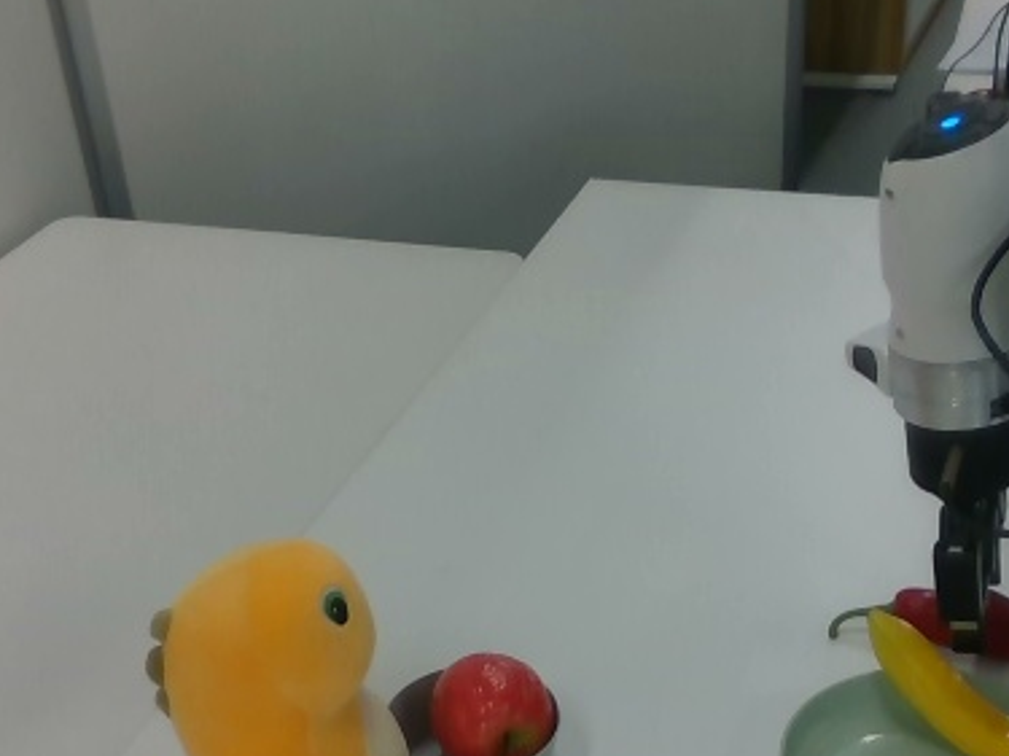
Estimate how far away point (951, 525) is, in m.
1.048
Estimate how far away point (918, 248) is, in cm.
94.1
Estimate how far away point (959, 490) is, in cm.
103.4
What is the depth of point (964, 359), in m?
0.974
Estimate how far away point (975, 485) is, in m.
1.029
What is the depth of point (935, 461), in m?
1.031
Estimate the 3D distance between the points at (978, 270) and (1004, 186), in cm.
4.8
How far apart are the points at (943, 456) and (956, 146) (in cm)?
19.9
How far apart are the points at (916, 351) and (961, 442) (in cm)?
7.8
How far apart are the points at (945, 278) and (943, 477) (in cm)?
14.2
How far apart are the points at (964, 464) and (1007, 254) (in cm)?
14.0
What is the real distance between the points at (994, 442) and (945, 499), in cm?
4.9
